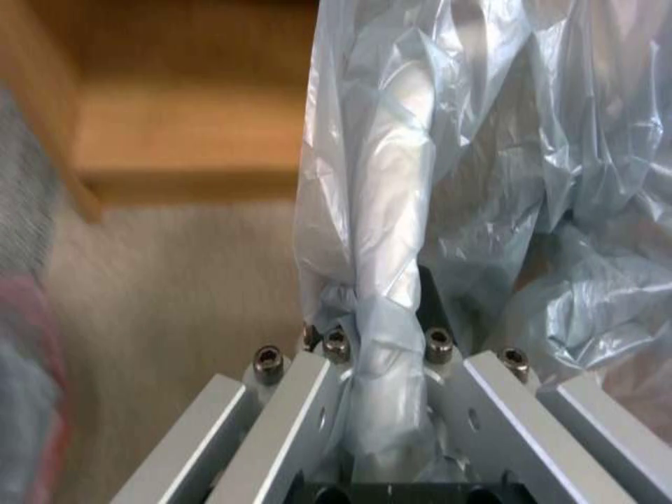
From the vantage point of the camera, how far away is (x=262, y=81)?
378 mm

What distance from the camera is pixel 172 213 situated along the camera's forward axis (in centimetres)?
36.6

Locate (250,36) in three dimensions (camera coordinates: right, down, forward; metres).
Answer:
(-0.101, -0.190, 0.398)

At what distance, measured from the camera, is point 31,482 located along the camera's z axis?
0.737 ft

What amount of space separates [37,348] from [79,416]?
6.3cm

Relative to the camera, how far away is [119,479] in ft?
0.95

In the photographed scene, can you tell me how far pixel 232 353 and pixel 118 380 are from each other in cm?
10.0

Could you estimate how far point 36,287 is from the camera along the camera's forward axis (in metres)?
0.31

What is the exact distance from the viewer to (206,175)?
332 millimetres

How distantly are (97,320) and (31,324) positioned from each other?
0.05 m

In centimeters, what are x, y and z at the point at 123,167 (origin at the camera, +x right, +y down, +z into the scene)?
(-19.3, -5.8, 30.7)

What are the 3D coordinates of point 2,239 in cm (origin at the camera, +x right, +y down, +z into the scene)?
(-32.3, -1.0, 32.7)

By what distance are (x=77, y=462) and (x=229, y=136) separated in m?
0.25

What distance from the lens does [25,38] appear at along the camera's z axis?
236 millimetres

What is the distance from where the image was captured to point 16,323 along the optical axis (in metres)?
0.26

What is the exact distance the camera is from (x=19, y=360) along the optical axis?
0.24 m

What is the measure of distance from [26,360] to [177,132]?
0.18m

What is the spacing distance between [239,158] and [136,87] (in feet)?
0.38

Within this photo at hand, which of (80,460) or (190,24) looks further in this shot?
(190,24)

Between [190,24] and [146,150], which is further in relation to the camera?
[190,24]
